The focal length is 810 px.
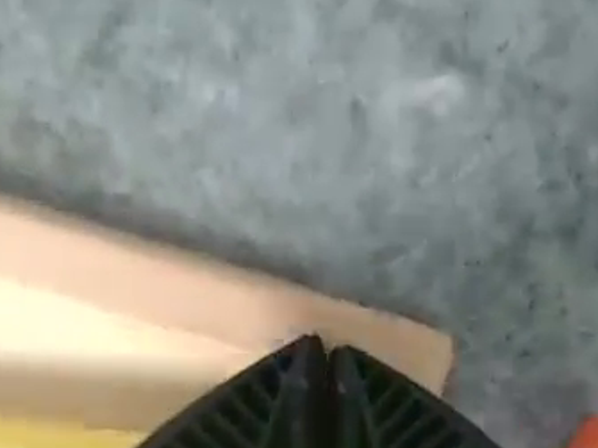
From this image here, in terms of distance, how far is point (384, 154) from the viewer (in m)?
0.126

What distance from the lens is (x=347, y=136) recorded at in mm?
126

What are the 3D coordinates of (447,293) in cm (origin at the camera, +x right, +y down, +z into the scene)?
(2.4, 1.1, 12.9)

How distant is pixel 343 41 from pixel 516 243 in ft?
0.137

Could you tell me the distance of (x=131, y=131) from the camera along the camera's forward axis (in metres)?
0.128

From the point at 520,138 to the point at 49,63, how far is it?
0.241 ft

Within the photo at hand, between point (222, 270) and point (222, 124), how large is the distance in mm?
23

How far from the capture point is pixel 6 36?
0.417 ft

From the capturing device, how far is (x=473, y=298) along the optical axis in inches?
5.09

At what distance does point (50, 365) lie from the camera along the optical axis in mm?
128

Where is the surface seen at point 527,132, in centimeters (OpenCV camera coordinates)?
(3.6, -1.4, 12.5)

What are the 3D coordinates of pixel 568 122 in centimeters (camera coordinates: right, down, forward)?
(4.2, -1.6, 12.4)

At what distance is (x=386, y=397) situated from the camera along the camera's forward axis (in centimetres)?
11.0

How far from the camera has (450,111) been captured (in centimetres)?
12.5

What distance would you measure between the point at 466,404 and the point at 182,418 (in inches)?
1.99

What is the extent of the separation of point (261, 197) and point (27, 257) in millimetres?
35

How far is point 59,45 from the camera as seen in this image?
0.127 metres
